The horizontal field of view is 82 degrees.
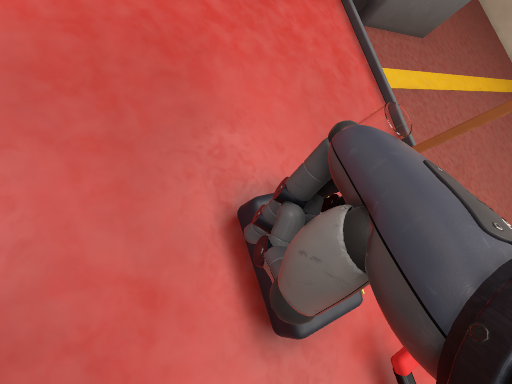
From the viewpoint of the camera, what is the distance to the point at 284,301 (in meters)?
0.119

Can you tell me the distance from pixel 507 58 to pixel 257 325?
19.946ft

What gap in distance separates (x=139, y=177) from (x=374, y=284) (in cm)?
38.0

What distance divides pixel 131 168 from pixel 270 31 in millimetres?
445

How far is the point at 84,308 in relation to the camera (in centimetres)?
33.2

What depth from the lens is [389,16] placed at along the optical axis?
8.675 feet

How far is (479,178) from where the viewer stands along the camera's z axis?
2810 millimetres

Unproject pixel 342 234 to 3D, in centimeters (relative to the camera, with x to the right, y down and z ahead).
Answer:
(2.8, 1.4, 9.6)

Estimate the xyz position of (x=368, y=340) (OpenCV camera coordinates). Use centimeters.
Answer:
(19.4, 25.6, 50.8)

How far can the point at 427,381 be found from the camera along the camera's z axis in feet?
1.780

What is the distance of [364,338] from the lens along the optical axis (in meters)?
0.505

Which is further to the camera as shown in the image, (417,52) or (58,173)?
(417,52)

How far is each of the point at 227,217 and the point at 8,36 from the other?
37.5 centimetres

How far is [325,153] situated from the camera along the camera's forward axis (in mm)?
141

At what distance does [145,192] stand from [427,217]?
38.1 cm

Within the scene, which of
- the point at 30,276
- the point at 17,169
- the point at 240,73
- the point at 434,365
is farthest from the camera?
the point at 240,73

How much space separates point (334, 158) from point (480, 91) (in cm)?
450.1

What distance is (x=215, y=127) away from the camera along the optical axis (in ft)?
1.621

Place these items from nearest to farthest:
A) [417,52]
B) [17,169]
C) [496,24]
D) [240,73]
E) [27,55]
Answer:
[17,169] → [27,55] → [240,73] → [417,52] → [496,24]

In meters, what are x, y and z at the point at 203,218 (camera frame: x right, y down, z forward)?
(-0.077, 0.039, 0.433)

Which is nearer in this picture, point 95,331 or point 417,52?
point 95,331

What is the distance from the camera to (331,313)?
15.92 inches

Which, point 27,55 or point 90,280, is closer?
point 90,280
